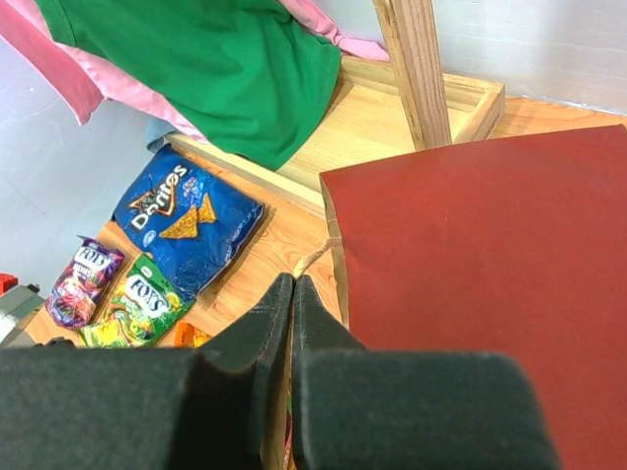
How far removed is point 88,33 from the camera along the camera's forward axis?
0.46 metres

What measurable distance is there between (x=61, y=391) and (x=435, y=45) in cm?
37.1

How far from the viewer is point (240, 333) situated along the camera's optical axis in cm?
8.7

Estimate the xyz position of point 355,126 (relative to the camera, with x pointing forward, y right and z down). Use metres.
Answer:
(0.581, 0.064, -0.164)

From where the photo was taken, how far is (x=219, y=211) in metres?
0.59

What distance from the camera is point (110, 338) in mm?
563

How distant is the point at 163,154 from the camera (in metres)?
0.69

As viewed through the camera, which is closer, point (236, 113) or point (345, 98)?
point (236, 113)

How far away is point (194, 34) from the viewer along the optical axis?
523 millimetres

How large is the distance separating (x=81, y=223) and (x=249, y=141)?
406 mm

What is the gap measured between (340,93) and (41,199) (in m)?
0.56

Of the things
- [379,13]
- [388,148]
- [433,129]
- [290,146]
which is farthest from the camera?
[290,146]

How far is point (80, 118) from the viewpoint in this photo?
56.9cm

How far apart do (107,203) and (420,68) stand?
0.67m

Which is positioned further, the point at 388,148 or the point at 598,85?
the point at 388,148

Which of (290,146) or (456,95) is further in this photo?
(290,146)

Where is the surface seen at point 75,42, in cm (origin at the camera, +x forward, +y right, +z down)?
(45.8, -28.9, -23.3)

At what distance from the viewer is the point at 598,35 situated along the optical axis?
38.0 cm

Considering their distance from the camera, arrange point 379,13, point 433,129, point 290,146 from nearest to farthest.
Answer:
point 379,13 → point 433,129 → point 290,146

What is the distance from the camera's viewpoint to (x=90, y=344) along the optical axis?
23.23 inches

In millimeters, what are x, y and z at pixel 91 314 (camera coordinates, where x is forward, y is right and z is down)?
(617, -361, 129)

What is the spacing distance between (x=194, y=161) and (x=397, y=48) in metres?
0.49

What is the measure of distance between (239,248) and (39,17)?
38.4cm
